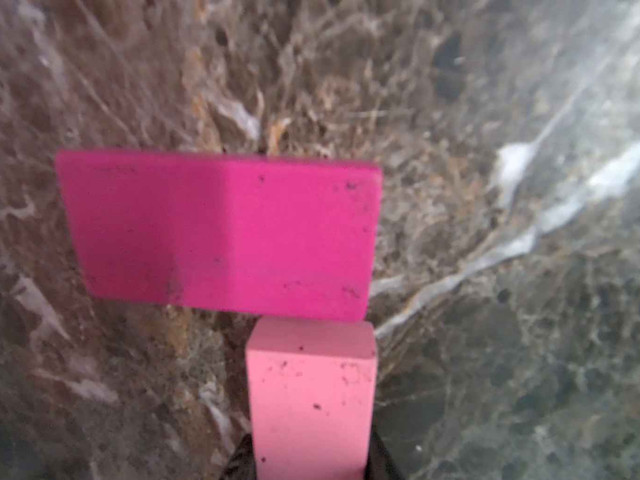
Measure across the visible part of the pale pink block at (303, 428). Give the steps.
True size ≈ 2.8 cm
Opposite edges: (251, 425), (370, 432)
Apparent size = √((370 − 251)² + (432 − 425)²) = 119 px
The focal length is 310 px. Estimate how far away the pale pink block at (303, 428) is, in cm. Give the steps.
Distance = focal length × true size / apparent size = 310 × 2.8 / 119 = 7.3 cm
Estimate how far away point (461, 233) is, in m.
0.069
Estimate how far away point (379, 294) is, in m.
0.076
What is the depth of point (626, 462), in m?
0.086
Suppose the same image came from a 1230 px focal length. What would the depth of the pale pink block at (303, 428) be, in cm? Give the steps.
Distance = focal length × true size / apparent size = 1230 × 2.8 / 119 = 28.9 cm
